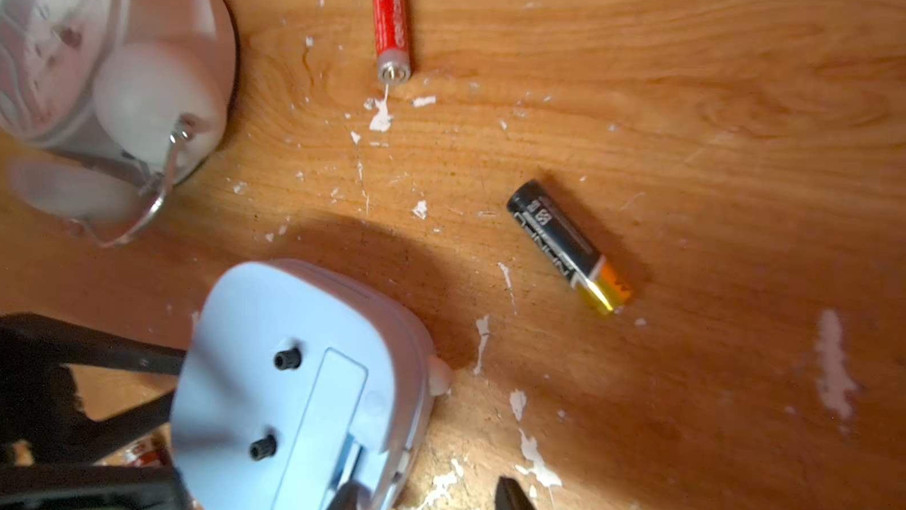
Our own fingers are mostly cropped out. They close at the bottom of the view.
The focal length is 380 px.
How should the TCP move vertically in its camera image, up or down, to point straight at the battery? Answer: up
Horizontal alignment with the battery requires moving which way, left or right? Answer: right
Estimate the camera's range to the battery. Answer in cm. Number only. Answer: 12.4
